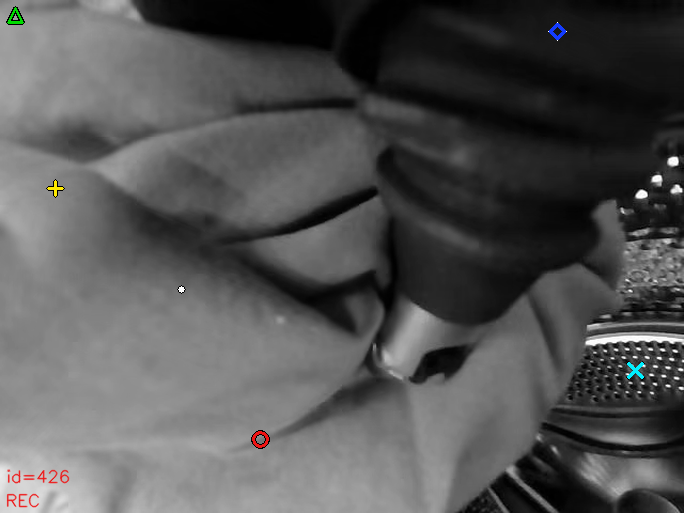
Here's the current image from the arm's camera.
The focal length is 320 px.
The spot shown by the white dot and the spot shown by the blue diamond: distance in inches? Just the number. 2.8
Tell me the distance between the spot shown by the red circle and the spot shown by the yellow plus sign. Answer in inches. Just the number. 2.7
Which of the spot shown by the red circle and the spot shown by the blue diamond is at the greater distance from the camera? spot shown by the red circle
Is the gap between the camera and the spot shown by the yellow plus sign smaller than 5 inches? yes
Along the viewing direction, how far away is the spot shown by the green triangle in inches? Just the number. 2.4
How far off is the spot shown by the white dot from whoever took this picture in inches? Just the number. 2.4
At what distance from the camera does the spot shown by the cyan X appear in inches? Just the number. 18.5
